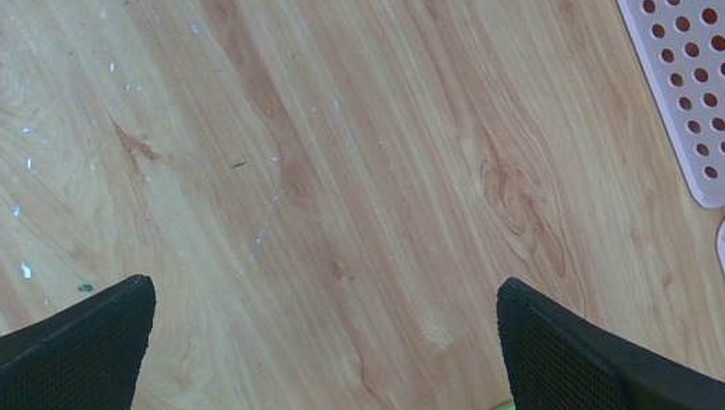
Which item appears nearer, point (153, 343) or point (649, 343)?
point (153, 343)

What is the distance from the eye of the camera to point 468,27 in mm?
314

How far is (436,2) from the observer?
1.009 ft

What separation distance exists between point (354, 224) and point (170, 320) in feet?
0.326

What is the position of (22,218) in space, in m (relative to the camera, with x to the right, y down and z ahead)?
(-0.146, 0.006, 0.252)

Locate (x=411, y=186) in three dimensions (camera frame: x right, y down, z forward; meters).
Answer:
(0.025, -0.009, 0.309)

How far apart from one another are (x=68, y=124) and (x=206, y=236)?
0.253 ft

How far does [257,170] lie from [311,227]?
0.038 meters

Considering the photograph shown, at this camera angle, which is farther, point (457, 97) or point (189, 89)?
point (457, 97)

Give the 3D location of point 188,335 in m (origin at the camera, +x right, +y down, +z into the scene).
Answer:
(-0.082, 0.061, 0.277)

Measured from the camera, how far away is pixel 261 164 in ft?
0.931

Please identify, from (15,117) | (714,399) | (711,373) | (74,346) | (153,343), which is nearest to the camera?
(714,399)

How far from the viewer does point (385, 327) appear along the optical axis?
0.309m

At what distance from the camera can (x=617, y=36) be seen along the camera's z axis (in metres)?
0.344

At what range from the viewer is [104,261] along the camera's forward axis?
10.36 inches

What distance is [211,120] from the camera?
275 millimetres

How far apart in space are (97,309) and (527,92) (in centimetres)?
26.7

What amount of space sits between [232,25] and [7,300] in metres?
0.157

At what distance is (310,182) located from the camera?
0.292m

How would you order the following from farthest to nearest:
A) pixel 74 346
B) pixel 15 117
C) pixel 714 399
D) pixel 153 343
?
pixel 153 343 → pixel 15 117 → pixel 74 346 → pixel 714 399

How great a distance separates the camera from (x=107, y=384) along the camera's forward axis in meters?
0.120

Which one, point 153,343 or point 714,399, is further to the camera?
point 153,343

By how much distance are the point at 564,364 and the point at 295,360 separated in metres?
0.207
